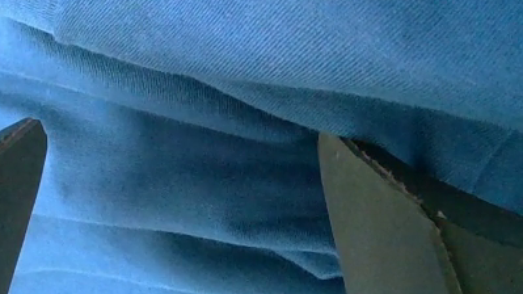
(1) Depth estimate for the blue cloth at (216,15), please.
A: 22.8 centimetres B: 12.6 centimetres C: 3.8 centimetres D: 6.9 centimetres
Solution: B
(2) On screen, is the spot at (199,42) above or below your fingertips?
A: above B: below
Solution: A
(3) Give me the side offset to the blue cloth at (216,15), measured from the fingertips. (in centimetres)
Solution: right by 0.9 centimetres
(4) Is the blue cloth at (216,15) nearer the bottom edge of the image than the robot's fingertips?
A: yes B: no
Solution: B
